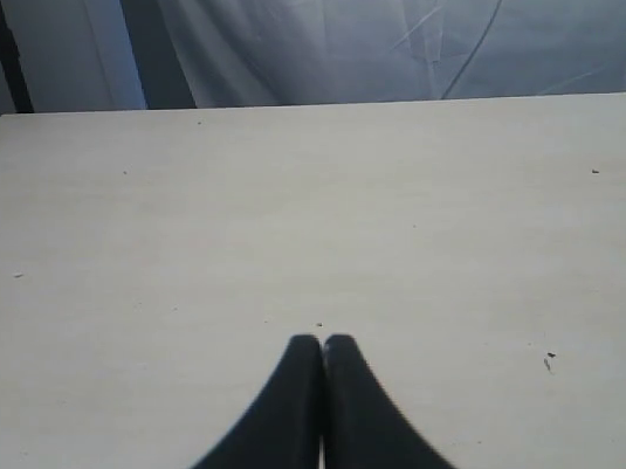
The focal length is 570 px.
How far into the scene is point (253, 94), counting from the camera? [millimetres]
Roughly 950 millimetres.
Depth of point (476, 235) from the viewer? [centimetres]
Its depth is about 44 centimetres.
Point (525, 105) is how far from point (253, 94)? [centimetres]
Roughly 46 centimetres in a straight line.
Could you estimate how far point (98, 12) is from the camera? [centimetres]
Looks like 96 centimetres.
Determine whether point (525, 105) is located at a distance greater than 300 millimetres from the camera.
yes
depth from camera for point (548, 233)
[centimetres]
It's 44 centimetres away.
